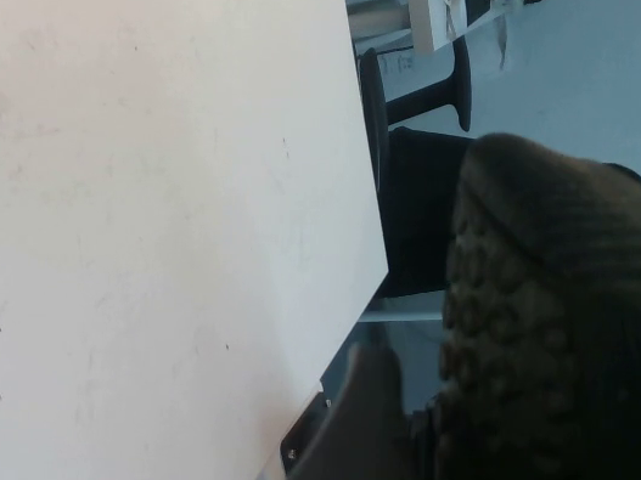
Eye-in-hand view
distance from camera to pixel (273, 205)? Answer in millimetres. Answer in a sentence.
In this image, the depth of pixel (273, 205) is roughly 523 mm.
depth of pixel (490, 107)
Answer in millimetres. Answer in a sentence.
Looking through the camera, pixel (490, 107) is about 2304 mm away.
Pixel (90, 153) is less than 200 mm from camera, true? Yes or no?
no
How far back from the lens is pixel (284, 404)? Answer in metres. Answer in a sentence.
Pixel (284, 404) appears at a camera distance of 0.518 m.
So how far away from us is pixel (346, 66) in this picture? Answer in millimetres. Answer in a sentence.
The estimated depth of pixel (346, 66) from the camera is 696 mm.
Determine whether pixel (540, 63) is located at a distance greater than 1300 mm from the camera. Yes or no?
yes
